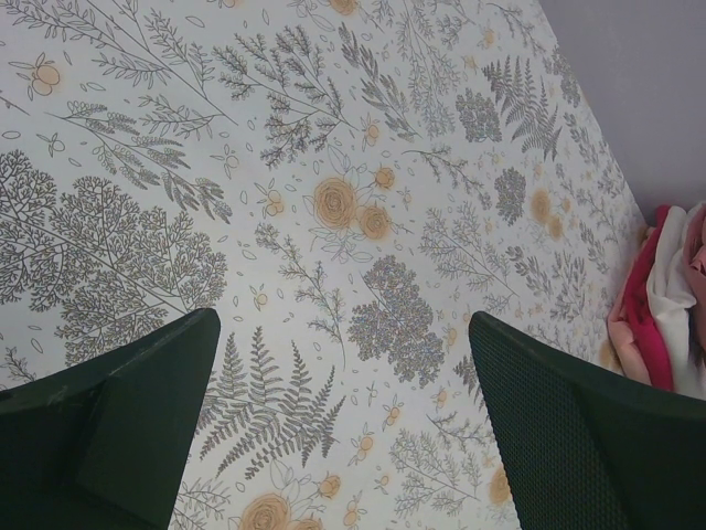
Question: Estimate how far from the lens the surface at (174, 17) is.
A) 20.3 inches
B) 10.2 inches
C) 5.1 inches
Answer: B) 10.2 inches

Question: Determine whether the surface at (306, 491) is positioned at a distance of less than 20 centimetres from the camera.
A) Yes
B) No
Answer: B) No

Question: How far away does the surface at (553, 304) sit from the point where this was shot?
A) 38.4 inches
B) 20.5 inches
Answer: B) 20.5 inches

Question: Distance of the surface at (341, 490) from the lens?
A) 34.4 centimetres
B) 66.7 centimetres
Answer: A) 34.4 centimetres

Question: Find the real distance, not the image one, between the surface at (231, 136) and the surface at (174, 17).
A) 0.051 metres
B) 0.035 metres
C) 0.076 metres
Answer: C) 0.076 metres

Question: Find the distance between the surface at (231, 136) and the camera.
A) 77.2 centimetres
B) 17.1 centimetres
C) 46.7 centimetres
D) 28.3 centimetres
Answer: D) 28.3 centimetres

